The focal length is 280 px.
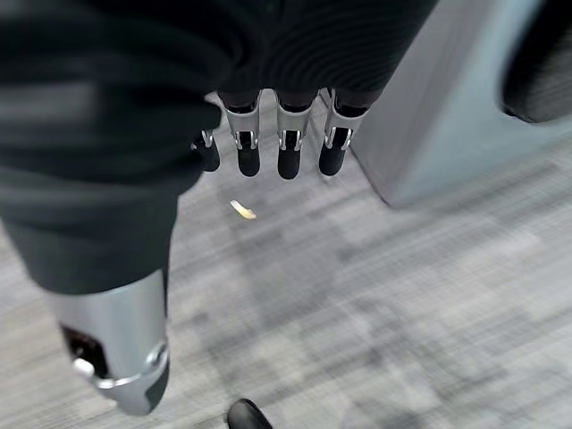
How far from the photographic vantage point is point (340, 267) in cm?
63.9

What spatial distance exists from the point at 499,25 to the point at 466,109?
0.445 ft

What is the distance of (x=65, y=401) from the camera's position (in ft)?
2.224

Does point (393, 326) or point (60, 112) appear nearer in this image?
point (60, 112)

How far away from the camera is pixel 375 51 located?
79mm

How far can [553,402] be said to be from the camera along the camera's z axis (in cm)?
52.5

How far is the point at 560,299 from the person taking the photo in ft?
1.850

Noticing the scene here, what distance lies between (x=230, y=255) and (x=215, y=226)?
0.086 m

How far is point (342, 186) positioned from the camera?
0.688 m

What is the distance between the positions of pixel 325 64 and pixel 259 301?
2.005 feet

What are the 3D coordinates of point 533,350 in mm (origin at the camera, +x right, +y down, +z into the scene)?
(515, 242, 552)

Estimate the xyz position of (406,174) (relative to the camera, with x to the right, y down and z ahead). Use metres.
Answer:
(0.252, -0.101, 0.533)

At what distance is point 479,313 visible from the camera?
58.0 centimetres

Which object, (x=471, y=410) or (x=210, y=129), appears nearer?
(x=210, y=129)

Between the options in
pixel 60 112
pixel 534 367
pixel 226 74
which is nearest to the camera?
pixel 60 112

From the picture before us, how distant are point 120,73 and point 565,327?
822mm

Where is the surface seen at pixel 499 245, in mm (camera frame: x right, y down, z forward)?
(478, 36, 596)

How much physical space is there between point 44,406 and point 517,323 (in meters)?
1.083

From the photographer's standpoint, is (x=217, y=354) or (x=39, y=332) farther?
(x=39, y=332)

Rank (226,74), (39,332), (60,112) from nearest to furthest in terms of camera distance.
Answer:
(60,112) < (226,74) < (39,332)

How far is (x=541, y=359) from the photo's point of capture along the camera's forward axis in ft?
1.792

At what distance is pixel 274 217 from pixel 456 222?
1.330ft

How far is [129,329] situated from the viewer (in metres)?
0.063
